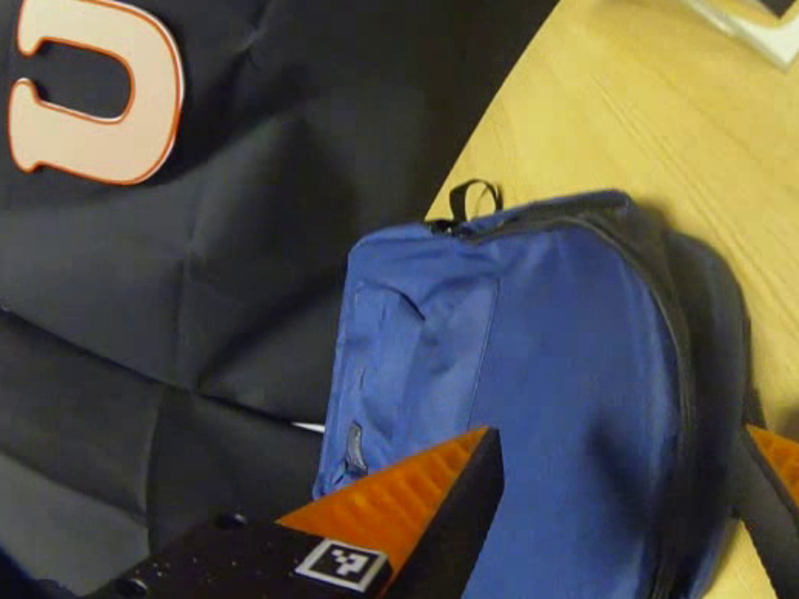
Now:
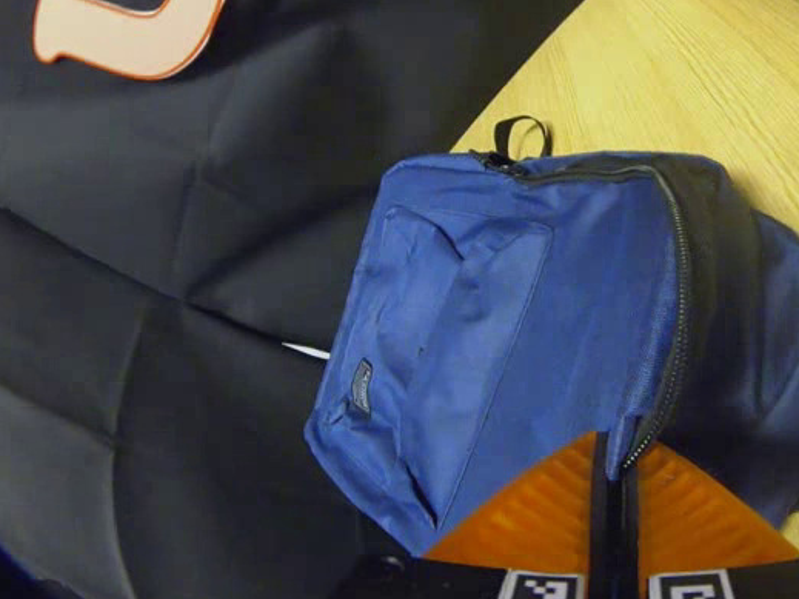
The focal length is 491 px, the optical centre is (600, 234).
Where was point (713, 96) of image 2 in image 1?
[627, 131]
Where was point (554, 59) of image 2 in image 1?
[498, 121]
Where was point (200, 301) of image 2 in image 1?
[209, 390]
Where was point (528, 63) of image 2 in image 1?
[477, 130]
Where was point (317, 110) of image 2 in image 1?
[288, 197]
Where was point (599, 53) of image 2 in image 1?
[531, 108]
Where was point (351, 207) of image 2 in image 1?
[333, 288]
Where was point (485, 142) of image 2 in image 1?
[443, 211]
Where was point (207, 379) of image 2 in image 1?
[226, 462]
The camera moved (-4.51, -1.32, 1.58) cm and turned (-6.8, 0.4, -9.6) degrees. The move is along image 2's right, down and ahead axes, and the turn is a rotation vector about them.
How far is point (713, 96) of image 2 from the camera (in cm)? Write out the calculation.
In image 1: (627, 131)
Lens distortion: too large to triangulate
Depth ≈ 33.2 cm
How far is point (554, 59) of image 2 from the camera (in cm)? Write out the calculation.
In image 1: (498, 121)
Lens distortion: too large to triangulate
Depth ≈ 54.1 cm
